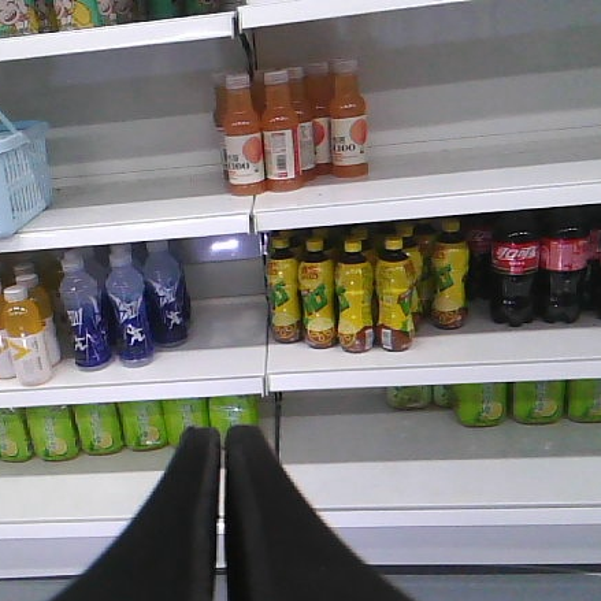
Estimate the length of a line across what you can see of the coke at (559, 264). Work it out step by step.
Actual size ≈ 7.8 cm
Edge pixels: (540, 262), (586, 267)
Apparent size = √((586 - 540)² + (267 - 262)²) = 46 px
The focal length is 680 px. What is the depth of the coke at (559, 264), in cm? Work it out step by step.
Depth = focal length × actual size / apparent size = 680 × 7.8 / 46 = 115.3 cm
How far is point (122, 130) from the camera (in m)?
1.291
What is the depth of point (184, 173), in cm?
129.1
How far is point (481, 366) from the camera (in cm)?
104.5
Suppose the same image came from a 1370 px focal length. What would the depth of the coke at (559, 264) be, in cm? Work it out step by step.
Depth = focal length × actual size / apparent size = 1370 × 7.8 / 46 = 232.3 cm
